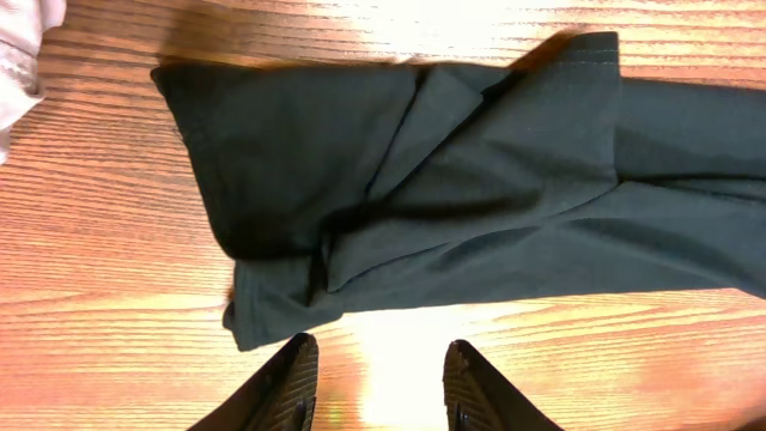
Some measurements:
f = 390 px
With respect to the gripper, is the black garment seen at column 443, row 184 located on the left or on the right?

right

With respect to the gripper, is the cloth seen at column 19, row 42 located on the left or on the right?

left

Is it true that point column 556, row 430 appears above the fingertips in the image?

no

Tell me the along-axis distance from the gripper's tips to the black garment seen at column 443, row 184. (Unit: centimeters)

15.3 cm

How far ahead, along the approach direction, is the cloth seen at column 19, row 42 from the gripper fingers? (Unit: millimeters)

67 mm

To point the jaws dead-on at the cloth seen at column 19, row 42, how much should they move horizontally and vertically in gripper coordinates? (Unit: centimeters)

left by 11.8 cm / up by 6.8 cm

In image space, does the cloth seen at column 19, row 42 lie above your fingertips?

yes

